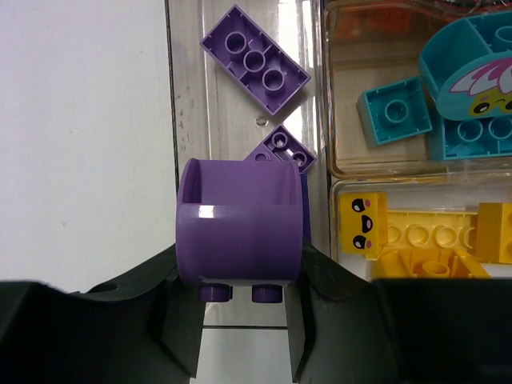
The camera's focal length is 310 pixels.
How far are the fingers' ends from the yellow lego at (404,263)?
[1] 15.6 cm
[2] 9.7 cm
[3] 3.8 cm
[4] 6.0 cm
[2] 9.7 cm
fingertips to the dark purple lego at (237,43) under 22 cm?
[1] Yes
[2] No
[1] Yes
